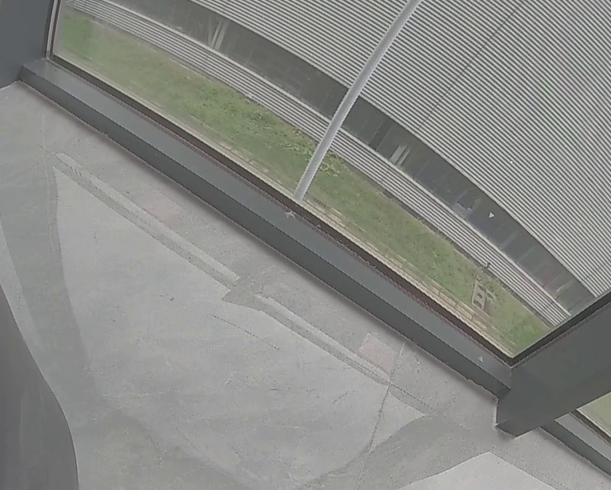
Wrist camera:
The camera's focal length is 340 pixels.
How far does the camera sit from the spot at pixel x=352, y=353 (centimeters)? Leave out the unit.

58.9

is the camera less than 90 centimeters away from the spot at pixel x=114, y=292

Yes

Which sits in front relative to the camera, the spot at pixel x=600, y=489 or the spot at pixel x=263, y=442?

spot at pixel x=263, y=442

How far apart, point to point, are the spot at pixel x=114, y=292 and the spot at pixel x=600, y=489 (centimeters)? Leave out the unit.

119.0

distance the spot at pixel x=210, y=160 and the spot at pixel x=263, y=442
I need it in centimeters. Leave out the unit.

55.3

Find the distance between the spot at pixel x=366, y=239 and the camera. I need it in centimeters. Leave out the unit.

70.1

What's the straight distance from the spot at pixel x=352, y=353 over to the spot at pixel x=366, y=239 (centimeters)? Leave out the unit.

23.5

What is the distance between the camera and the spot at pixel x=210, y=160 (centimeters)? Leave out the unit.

74.6

